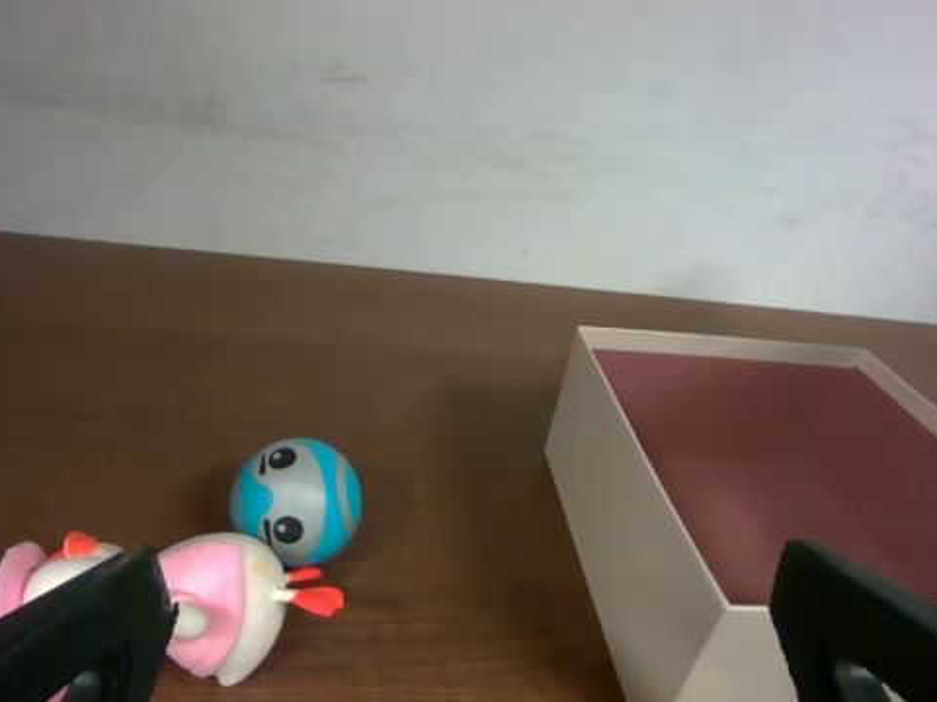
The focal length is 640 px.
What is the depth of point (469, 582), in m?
0.31
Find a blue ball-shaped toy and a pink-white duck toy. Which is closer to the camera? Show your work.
Blue ball-shaped toy: pixel (295, 504), depth ≈ 27.0 cm
Pink-white duck toy: pixel (227, 578), depth ≈ 23.3 cm
Comparison: 23.3 < 27.0
Closer to the camera: pink-white duck toy
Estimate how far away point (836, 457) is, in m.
0.41
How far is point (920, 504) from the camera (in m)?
0.34
